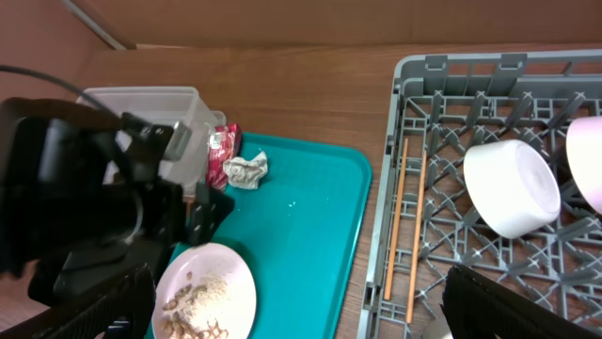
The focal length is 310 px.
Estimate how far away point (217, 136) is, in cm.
58.2
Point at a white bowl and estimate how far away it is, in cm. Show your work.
Position in the image: (513, 188)
Endpoints: (492, 143), (532, 231)
Apparent span = √((532 - 492)² + (231 - 143)²) = 97 px
Real span ≈ 10.4 cm
Distance = focal length · real span / apparent span = 310 · 10.4 / 97 = 33.2 cm
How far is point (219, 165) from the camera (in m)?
0.560
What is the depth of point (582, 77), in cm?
39.9
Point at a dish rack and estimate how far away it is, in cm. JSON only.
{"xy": [489, 65], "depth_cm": 44.0}
